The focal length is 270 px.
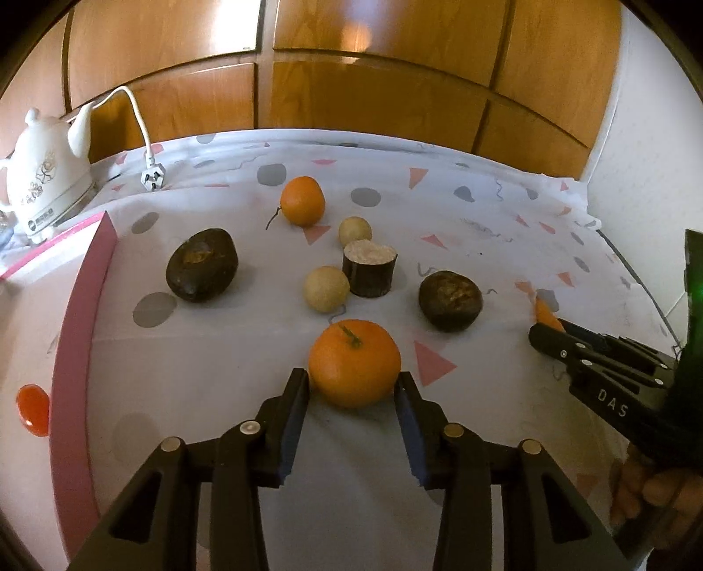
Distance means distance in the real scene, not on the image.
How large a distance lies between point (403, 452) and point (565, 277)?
27.1cm

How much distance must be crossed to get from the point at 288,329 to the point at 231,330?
0.032 meters

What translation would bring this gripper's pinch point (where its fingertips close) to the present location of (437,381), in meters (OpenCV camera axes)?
(0.047, 0.005, 0.003)

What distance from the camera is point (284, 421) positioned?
79 millimetres

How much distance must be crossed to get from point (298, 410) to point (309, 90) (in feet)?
1.382

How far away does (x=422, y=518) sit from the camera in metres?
0.084

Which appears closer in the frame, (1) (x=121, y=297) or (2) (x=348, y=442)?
(2) (x=348, y=442)

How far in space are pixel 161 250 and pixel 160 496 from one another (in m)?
0.184

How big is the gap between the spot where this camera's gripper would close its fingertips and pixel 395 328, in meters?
0.042

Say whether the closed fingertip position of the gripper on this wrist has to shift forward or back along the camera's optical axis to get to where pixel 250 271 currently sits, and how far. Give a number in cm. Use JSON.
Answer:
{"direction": "forward", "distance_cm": 3.8}

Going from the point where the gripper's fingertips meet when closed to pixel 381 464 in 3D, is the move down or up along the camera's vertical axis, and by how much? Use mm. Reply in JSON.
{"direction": "down", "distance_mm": 33}

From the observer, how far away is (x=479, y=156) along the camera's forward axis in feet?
1.384

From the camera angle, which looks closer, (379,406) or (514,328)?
(379,406)

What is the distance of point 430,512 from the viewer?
85mm

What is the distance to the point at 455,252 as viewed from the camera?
220 millimetres

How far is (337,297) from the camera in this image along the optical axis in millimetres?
148

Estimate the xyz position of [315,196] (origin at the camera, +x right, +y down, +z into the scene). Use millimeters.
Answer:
(-26, -84, 196)

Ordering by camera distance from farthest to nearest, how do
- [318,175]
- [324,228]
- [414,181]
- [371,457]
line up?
[414,181] > [318,175] > [324,228] > [371,457]

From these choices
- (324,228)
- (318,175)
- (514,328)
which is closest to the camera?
(514,328)

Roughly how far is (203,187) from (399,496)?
0.286m

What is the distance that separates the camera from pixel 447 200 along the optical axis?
286 millimetres

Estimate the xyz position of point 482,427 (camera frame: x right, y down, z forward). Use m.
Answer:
(0.068, 0.062, 0.116)

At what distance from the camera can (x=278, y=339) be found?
137 millimetres

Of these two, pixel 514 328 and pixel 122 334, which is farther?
pixel 514 328

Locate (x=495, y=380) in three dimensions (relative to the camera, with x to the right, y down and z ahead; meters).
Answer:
(0.086, 0.044, 0.137)

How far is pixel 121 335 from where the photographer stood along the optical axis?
11.7 cm

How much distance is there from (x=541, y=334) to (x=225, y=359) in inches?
7.83
